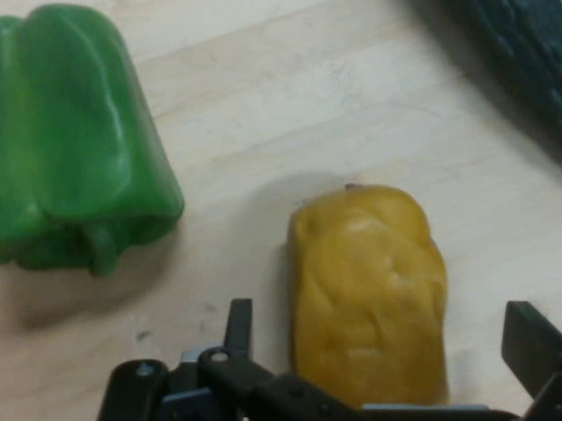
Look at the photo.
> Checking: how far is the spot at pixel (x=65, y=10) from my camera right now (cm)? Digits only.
17.8
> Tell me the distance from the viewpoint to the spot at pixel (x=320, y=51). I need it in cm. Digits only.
24.7
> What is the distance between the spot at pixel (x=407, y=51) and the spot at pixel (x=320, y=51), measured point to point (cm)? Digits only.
3.8
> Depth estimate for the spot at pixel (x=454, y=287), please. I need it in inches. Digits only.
9.3
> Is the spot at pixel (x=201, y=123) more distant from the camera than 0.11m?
Yes
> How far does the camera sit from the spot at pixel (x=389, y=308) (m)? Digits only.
0.190
